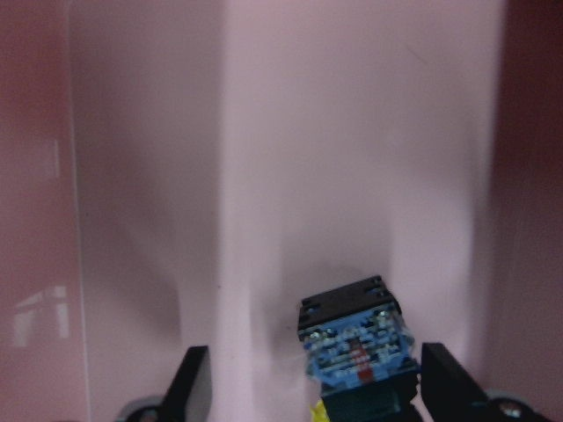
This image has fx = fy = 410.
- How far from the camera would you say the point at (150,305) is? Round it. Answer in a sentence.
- The point at (150,305) lies at roughly 17 centimeters from the camera.
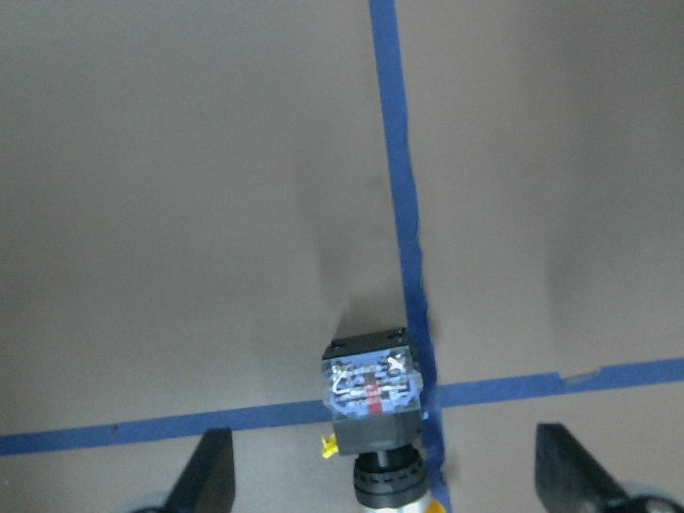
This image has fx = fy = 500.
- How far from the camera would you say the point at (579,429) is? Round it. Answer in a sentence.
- The point at (579,429) lies at roughly 20 centimeters from the camera.
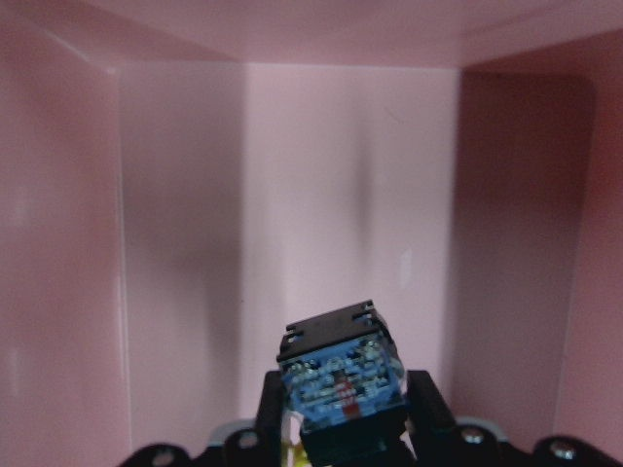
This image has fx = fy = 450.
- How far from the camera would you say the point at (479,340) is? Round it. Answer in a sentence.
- The point at (479,340) lies at roughly 25 centimeters from the camera.
